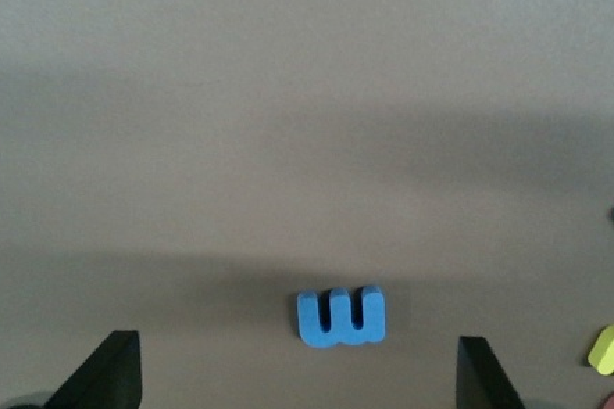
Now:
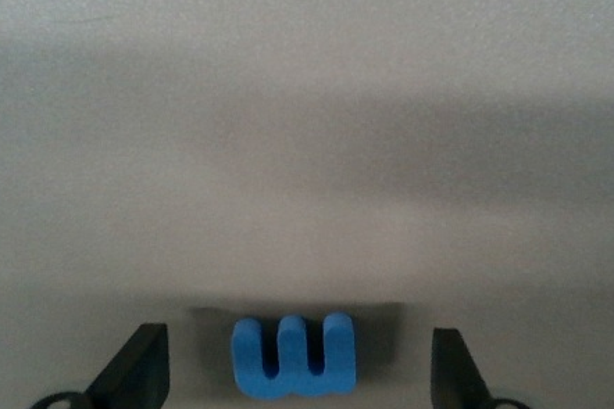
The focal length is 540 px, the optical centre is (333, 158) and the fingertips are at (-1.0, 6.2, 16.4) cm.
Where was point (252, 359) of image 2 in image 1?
[312, 319]
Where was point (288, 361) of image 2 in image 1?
[337, 320]
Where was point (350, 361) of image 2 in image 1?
[380, 319]
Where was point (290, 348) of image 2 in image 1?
[339, 311]
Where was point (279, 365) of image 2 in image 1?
[331, 322]
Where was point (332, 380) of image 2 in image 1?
[369, 332]
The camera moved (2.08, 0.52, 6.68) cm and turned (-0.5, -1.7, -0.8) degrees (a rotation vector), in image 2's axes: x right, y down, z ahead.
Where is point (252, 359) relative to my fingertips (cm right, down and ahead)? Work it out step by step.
In image 1: (312, 319)
Lens distortion: small
With the camera's turn undone = (312, 319) rotated by (0.5, 1.7, 0.8) degrees = (326, 314)
Parallax in x = 326 - 252 = 74 px
Pixels from centre = 326 - 333 = -7 px
Depth = (focal length * move right - pixels from centre * move ahead) / parallax = (540 * 2.08 - (-7) * 6.68) / 74 = (1123.2 - (-46.76)) / 74 = 1169.96 / 74 = 15.8 cm
Right of the camera = (x - centre x) * depth / focal length = (252 - 333) * 15.8 / 540 = -2.4 cm
Down from the camera = (y - centre y) * depth / focal length = (359 - 158) * 15.8 / 540 = 5.9 cm
From the fingertips = (right, down, depth) - fingertips = (-2.4, 5.9, 15.8) - (-1.0, 6.2, 16.4) = (-1.4, -0.3, -0.6) cm
Would closing now pinch that exact spot? yes
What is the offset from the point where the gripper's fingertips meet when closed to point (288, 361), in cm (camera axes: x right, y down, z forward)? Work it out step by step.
In image 1: (337, 320)
Lens distortion: small
With the camera's turn undone = (337, 320) rotated by (0.5, 1.7, 0.8) degrees = (351, 315)
Parallax in x = 351 - 288 = 63 px
Pixels from centre = 351 - 333 = 18 px
Depth = (focal length * move right - pixels from centre * move ahead) / parallax = (540 * 2.08 - 18 * 6.68) / 63 = (1123.2 - 120.24) / 63 = 1002.96 / 63 = 15.9 cm
Right of the camera = (x - centre x) * depth / focal length = (288 - 333) * 15.9 / 540 = -1.3 cm
Down from the camera = (y - centre y) * depth / focal length = (361 - 158) * 15.9 / 540 = 6.0 cm
From the fingertips = (right, down, depth) - fingertips = (-1.3, 6.0, 15.9) - (-1.0, 6.2, 16.4) = (-0.3, -0.2, -0.5) cm
Would closing now pinch that exact spot? yes
